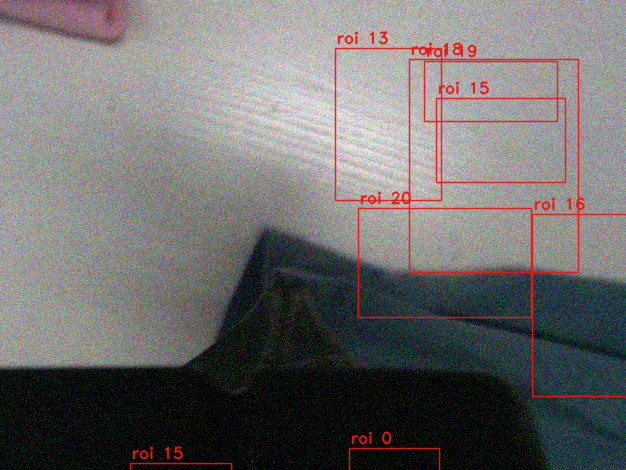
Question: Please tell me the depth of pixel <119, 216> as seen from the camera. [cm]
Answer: 19.4 centimetres

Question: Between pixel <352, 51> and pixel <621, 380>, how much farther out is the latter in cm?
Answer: 3.1 centimetres

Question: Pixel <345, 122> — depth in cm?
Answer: 19.5 centimetres

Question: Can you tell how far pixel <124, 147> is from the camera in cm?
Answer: 19.0 centimetres

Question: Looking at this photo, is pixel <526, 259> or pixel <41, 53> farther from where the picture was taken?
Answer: pixel <526, 259>

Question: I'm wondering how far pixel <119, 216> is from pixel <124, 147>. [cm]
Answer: 3.1 centimetres

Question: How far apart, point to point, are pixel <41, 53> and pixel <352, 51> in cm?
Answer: 13.2 centimetres

